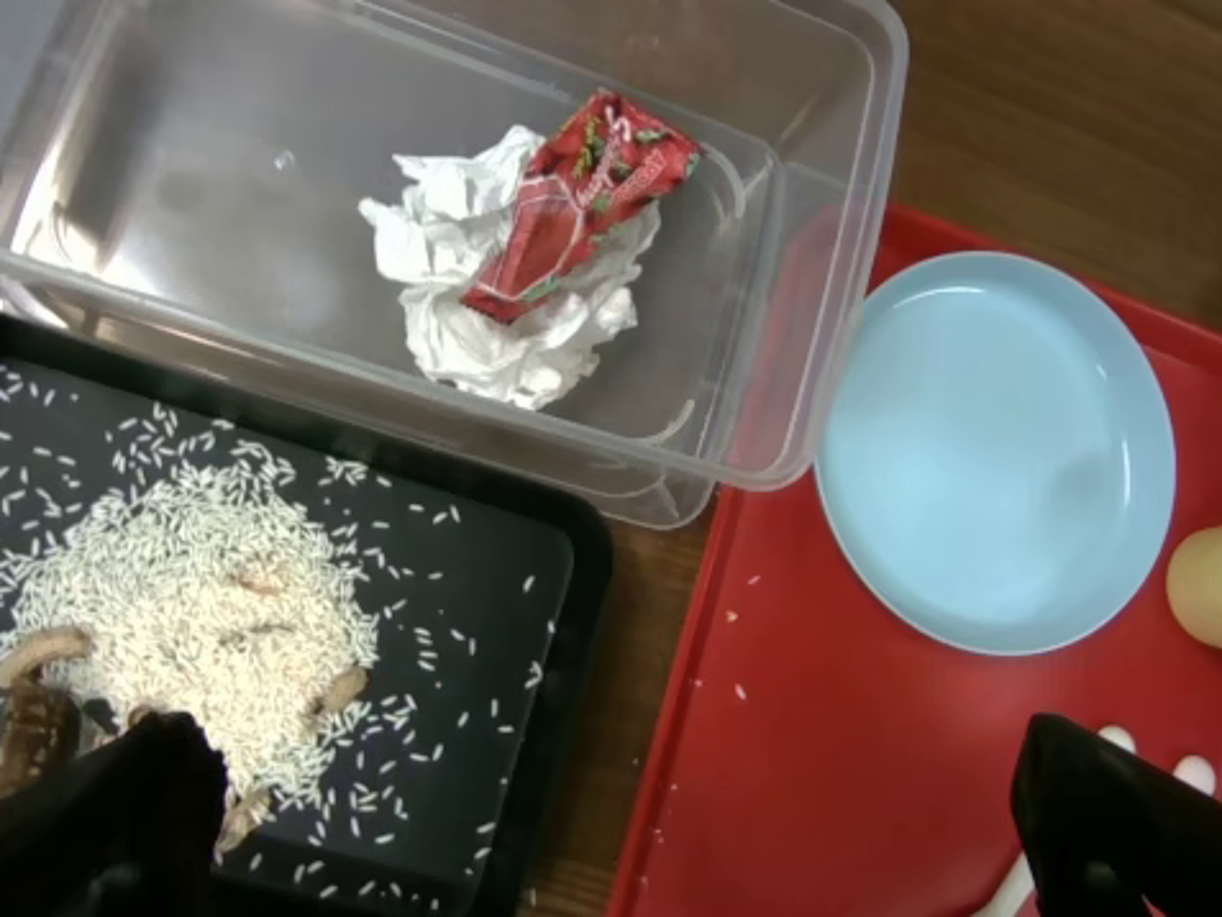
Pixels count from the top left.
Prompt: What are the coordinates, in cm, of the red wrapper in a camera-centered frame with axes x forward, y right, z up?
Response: (35.4, 0.1, 13.1)

